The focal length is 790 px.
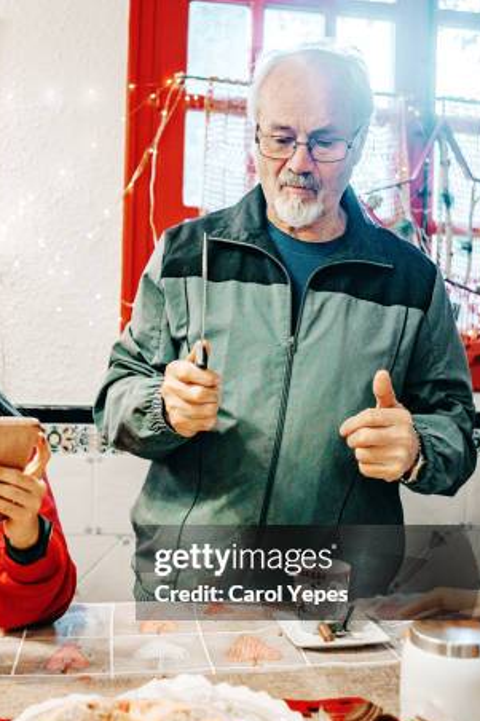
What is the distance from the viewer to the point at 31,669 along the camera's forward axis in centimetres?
81

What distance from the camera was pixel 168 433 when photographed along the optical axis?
121 centimetres

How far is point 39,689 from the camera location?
2.47 feet

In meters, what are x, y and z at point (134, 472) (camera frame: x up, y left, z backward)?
(-0.27, 0.25, -1.85)

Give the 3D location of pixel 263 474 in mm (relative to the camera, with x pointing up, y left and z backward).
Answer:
(-197, -41, -1350)

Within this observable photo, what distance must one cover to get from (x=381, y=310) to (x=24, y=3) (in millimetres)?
1114

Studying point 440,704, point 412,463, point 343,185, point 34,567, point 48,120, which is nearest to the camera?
point 440,704

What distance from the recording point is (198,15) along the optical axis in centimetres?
195

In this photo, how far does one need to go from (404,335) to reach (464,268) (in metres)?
0.74

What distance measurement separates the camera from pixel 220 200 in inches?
73.8

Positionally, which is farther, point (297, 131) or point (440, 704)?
point (297, 131)

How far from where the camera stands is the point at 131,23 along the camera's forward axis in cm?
186

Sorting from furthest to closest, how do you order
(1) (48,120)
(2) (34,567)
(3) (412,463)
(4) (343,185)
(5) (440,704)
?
(1) (48,120) > (4) (343,185) > (3) (412,463) > (2) (34,567) > (5) (440,704)

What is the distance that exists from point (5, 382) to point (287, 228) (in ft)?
2.58

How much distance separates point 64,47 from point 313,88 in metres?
0.74

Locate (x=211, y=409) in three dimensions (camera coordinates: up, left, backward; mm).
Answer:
(-69, 41, -1107)

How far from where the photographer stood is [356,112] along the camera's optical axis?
4.66ft

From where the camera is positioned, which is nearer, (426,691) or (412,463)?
(426,691)

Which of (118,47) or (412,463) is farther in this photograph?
(118,47)

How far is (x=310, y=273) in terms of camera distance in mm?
1407

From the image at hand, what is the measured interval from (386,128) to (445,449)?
102 cm

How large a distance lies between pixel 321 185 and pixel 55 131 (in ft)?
2.46

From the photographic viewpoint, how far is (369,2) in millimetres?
2046
